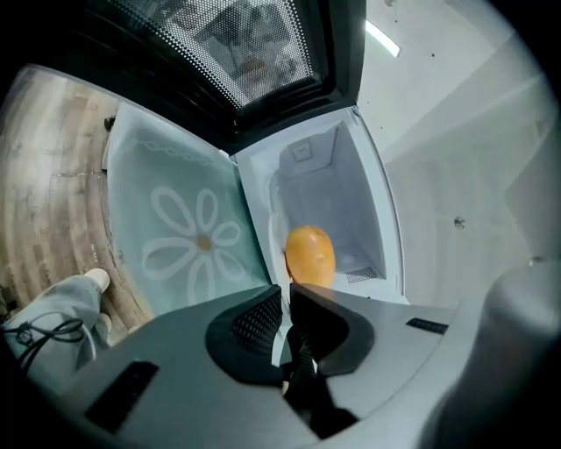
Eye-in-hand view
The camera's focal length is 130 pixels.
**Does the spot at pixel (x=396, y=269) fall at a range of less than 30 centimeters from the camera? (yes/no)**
yes

